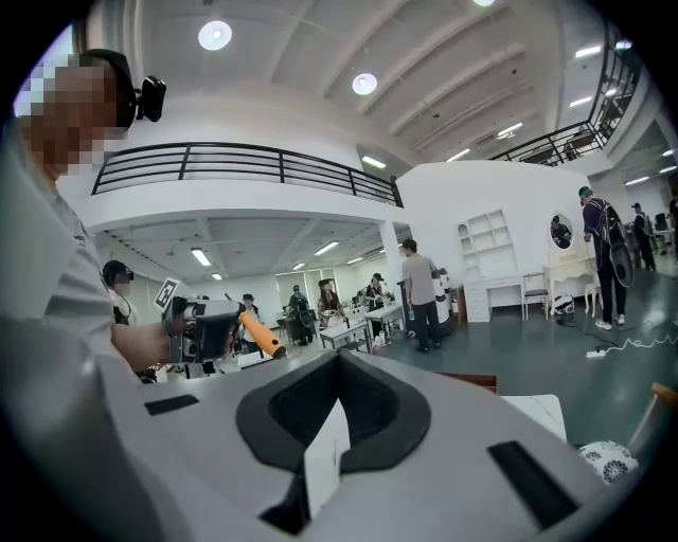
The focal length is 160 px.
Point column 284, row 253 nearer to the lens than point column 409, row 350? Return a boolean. False
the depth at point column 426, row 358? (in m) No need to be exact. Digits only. 1.8
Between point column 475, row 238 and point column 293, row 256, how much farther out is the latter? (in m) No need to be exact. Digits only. 2.6
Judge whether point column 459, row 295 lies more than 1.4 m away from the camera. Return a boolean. True
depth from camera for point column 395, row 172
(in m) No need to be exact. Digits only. 5.7
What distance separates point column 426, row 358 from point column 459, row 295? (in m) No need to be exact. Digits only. 1.4
